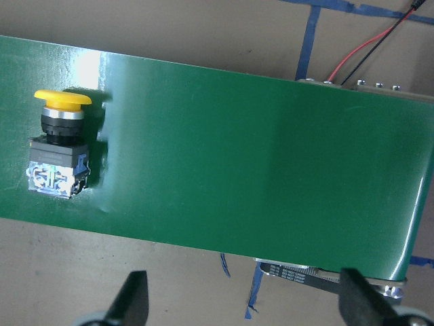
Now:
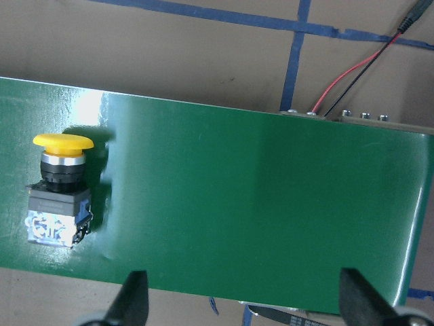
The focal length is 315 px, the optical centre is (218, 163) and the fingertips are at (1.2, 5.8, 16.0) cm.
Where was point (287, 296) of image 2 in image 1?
[296, 253]
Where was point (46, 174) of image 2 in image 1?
[46, 127]
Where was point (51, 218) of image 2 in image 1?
[51, 169]
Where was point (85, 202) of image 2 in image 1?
[83, 156]
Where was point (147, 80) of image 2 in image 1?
[161, 48]
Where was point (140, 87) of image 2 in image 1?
[154, 54]
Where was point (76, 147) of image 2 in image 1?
[75, 101]
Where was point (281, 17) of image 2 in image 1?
out of view
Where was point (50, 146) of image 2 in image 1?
[50, 99]
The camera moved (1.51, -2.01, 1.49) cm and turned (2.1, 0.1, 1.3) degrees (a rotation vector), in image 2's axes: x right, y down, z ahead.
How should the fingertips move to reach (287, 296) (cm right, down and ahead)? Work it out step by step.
In image 1: (296, 253)
Lens distortion: small
With the camera's turn undone = (296, 253) rotated by (-2.1, -0.1, -1.3) degrees = (298, 264)
Parallax in y = 264 − 296 = -32 px
Pixels from centre = 264 − 163 = 101 px
Depth = (focal length × move down − pixels from centre × move ahead) ÷ parallax = (315 × (-2.01) − 101 × 1.49) ÷ (-32) = (-633.15 − 150.49) ÷ (-32) = -783.64 ÷ (-32) = 24.5 cm
Right of the camera = (x − centre x) × depth ÷ focal length = (287 − 218) × 24.5 ÷ 315 = 5.4 cm
Down from the camera = (y − centre y) × depth ÷ focal length = (296 − 163) × 24.5 ÷ 315 = 10.3 cm
Offset = (right, down, depth) − fingertips = (5.4, 10.3, 24.5) − (1.2, 5.8, 16.0) = (4.2, 4.5, 8.5) cm
If I closed now, would that point be between the fingertips? no
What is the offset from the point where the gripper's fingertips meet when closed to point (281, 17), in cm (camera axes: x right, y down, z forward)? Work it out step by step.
In image 1: out of view, so can't triangulate
Depth by eye ≈ 29.7 cm
Right of the camera = (x − centre x) × depth ÷ focal length = (281 − 218) × 29.7 ÷ 315 = 5.9 cm
Down from the camera = (y − centre y) × depth ÷ focal length = (17 − 163) × 29.7 ÷ 315 = -13.8 cm
Offset = (right, down, depth) − fingertips = (5.9, -13.8, 29.7) − (1.2, 5.8, 16.0) = (4.7, -19.6, 13.7) cm
If I closed now, would that point be between the fingertips? no
